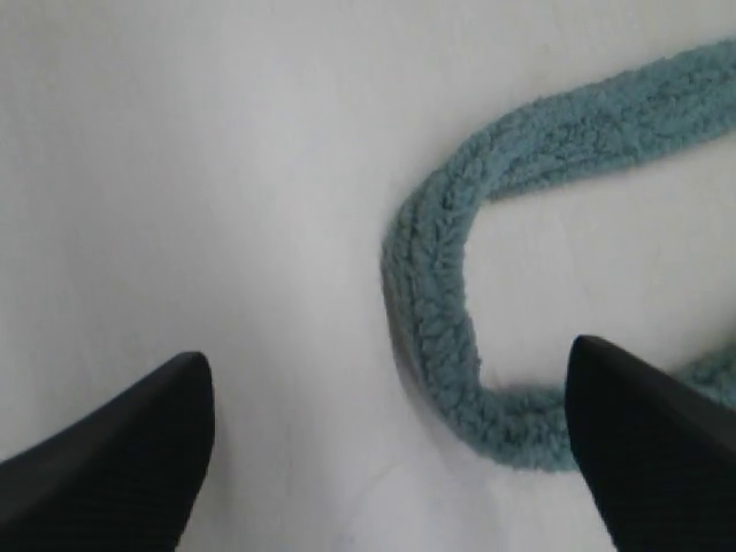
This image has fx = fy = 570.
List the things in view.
fuzzy teal strip, pale surface, two dark gripper fingers
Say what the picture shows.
A fuzzy blue-green strip of fabric lies bent on a pale surface, with two dark gripper fingers at the bottom of the view.
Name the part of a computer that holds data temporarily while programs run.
RAM
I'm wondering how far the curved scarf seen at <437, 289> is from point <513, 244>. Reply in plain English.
distance from point <513, 244> to the curved scarf seen at <437, 289> is roughly 47 mm
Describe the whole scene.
A soft, textured teal strip bends around in a rough C shape on a plain whitish surface, running out of view on the right. Two blurry black gripper fingers reach in from the bottom corners, and the right one covers part of the strip.
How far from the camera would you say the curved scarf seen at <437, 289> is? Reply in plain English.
The camera is separated from the curved scarf seen at <437, 289> by 168 mm.
